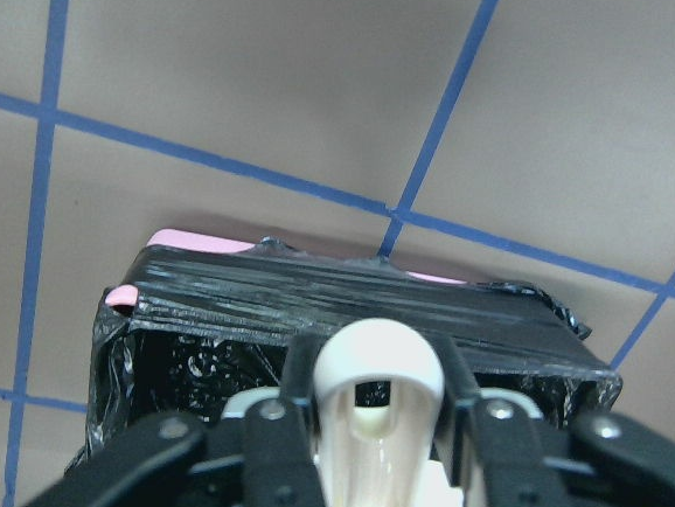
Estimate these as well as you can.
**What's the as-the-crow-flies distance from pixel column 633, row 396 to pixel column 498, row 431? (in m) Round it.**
0.47

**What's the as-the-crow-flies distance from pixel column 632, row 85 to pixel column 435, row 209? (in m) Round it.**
0.15

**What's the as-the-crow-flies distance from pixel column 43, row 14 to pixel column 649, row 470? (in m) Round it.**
0.35

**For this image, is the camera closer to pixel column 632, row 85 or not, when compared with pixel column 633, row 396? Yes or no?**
yes

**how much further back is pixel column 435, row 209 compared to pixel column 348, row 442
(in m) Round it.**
0.24

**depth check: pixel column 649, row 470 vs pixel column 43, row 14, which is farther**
pixel column 43, row 14

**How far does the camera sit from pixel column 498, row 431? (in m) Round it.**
0.10

